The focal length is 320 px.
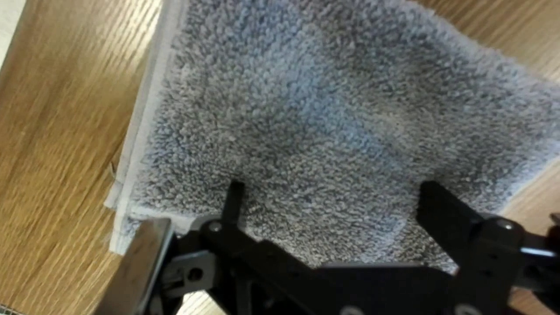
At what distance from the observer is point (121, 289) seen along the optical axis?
85mm

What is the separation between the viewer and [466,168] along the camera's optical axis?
156 millimetres

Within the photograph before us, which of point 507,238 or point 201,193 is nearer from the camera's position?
point 507,238

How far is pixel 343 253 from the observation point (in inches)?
6.99

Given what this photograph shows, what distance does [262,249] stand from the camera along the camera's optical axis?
96mm

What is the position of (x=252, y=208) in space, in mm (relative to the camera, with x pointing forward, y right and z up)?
(167, -15, -26)

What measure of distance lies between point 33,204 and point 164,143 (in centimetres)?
10.0

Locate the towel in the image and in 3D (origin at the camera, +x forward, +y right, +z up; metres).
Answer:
(298,110), at (0.144, 0.008, 0.022)

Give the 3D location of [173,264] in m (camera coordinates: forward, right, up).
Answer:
(0.101, -0.034, -0.034)

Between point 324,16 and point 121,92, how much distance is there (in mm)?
102

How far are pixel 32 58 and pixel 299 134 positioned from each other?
13.0 centimetres

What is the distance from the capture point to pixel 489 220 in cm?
12.2

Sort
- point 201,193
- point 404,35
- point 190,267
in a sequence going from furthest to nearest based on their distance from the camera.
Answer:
point 201,193 → point 404,35 → point 190,267

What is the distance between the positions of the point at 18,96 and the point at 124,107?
0.052m

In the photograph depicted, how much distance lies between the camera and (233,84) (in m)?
0.139

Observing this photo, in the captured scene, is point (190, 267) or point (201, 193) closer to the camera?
point (190, 267)

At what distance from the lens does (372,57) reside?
0.443ft

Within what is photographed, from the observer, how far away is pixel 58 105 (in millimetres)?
160
